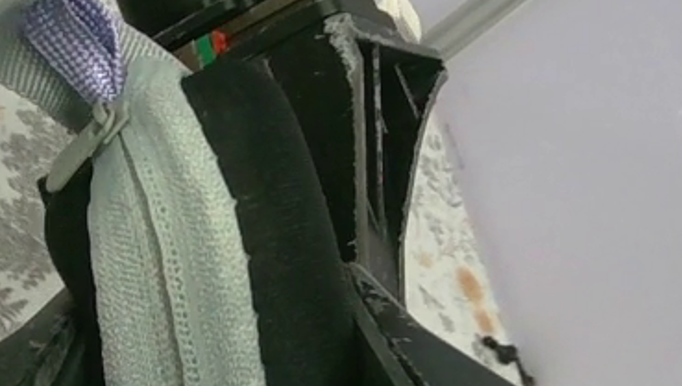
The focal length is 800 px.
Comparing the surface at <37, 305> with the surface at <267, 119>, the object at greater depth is the surface at <37, 305>.
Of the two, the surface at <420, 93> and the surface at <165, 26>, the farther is the surface at <420, 93>.
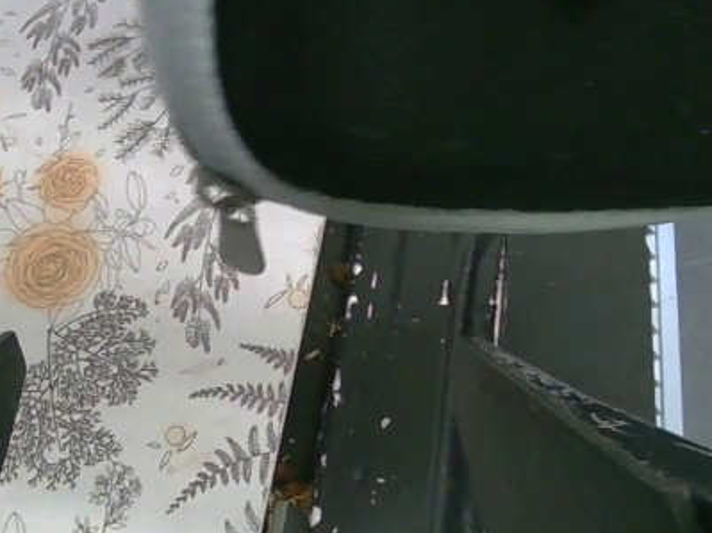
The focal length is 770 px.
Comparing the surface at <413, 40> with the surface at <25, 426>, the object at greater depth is the surface at <25, 426>.
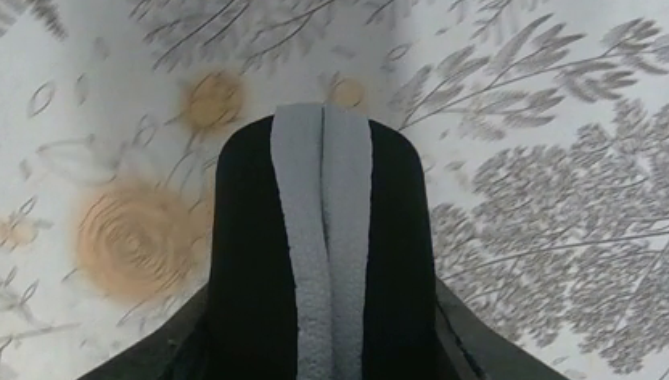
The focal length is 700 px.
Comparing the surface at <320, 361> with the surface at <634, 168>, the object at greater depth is the surface at <634, 168>.
